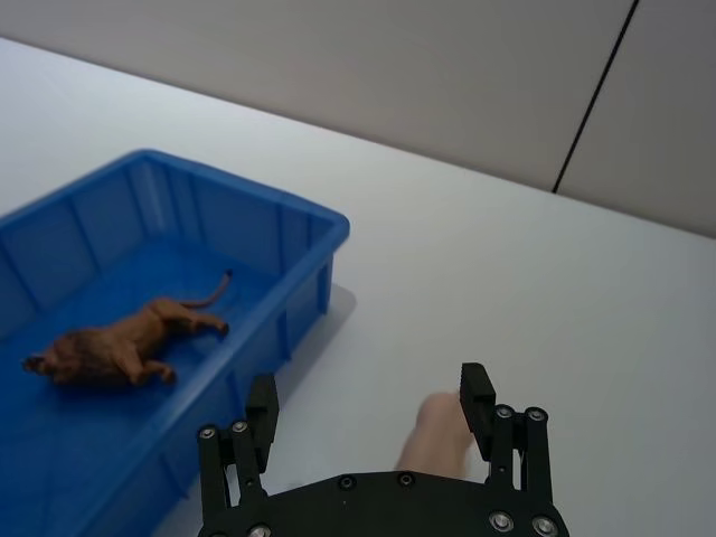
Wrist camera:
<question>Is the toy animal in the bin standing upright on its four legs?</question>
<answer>No, the toy animal is lying on its side.</answer>
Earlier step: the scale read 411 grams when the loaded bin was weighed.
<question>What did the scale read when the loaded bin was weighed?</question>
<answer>411 grams</answer>
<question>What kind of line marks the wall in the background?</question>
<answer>a thin dark slanted line</answer>
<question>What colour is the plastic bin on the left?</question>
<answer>The plastic bin is blue.</answer>
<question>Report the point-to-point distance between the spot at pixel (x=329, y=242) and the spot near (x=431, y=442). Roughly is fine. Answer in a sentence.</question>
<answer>Between the spot at pixel (x=329, y=242) and the spot near (x=431, y=442), the distance is 12 cm.</answer>
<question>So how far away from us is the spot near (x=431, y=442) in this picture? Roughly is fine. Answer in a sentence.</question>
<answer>The distance from the camera to the spot near (x=431, y=442) is 19 cm.</answer>
